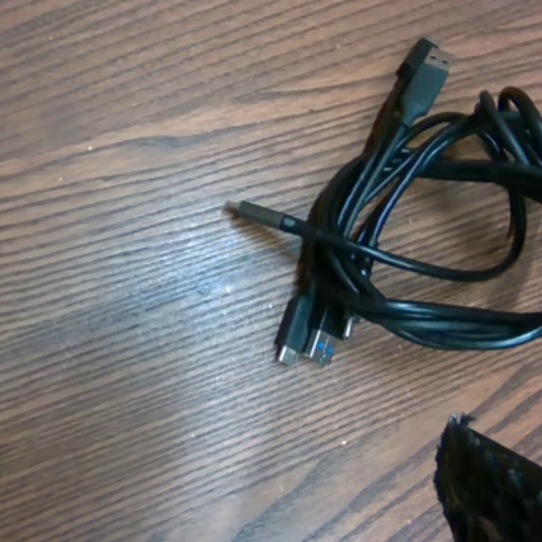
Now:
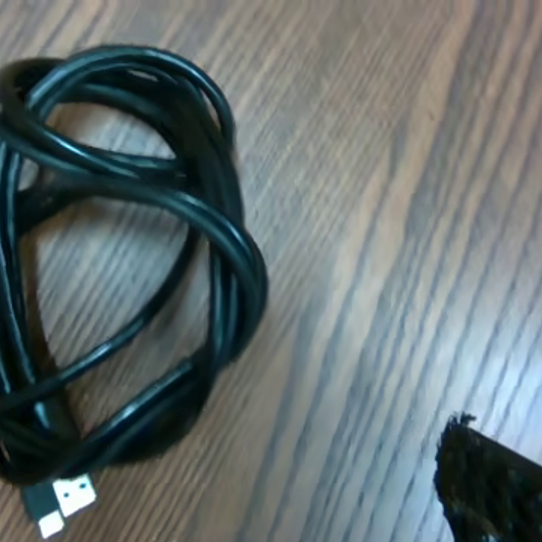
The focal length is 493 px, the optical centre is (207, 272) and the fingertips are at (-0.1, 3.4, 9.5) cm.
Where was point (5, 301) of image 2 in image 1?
[388, 200]
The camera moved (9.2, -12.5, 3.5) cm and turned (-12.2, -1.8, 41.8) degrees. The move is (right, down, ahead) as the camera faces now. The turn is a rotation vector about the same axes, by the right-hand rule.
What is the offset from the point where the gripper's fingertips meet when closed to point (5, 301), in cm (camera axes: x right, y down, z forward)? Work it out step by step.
In image 1: (388, 200)
Lens distortion: small
With the camera's turn undone = (388, 200) rotated by (12.2, 1.8, -41.8) degrees = (278, -25)
Disparity in y = -25 − 301 = -326 px
Pixels from centre = -25 − 272 = -297 px
Depth = (focal length × move down − pixels from centre × move ahead) / disparity = (493 × (-12.5) − (-297) × 3.5) / (-326) = (-6162.5 − (-1039.5)) / (-326) = -5123 / (-326) = 15.7 cm
Right of the camera = (x − centre x) × depth / focal length = (5 − 207) × 15.7 / 493 = -6.4 cm
Down from the camera = (y − centre y) × depth / focal length = (301 − 272) × 15.7 / 493 = 0.9 cm
Offset = (right, down, depth) − fingertips = (-6.4, 0.9, 15.7) − (-0.1, 3.4, 9.5) = (-6.3, -2.5, 6.2) cm
Is that point where the fingertips would close? no
